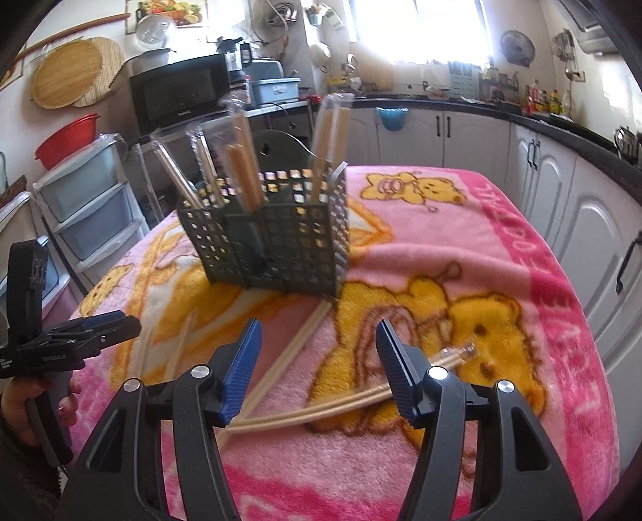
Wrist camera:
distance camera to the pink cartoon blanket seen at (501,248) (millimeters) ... 270
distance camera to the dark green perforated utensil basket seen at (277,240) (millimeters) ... 226
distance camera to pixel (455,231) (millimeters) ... 317
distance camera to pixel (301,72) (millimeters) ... 1473
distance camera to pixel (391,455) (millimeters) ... 123
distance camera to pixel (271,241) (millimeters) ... 228
